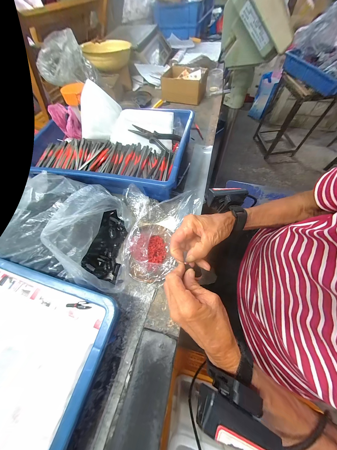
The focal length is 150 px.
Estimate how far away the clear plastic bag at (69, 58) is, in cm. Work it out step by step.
Edges: (38, 70), (96, 70)
Physical span across the view ~ 19.0 cm
Apparent span = 96 - 38 = 58 px
Depth = focal length * physical span / apparent span = 150 * 19.0 / 58 = 49.1 cm
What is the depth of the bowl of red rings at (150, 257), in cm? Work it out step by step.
Edges: (150, 223), (150, 283)
Physical span across the view ~ 11.7 cm
Apparent span = 283 - 223 = 60 px
Depth = focal length * physical span / apparent span = 150 * 11.7 / 60 = 29.2 cm
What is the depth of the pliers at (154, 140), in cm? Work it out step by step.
Edges: (128, 130), (180, 141)
Physical span across the view ~ 15.0 cm
Apparent span = sqrt((180 - 128)**2 + (141 - 130)**2) = 53 px
Depth = focal length * physical span / apparent span = 150 * 15.0 / 53 = 42.5 cm
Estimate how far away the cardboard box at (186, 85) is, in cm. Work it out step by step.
Edges: (160, 84), (206, 84)
Physical span across the view ~ 17.2 cm
Apparent span = 206 - 160 = 46 px
Depth = focal length * physical span / apparent span = 150 * 17.2 / 46 = 56.1 cm
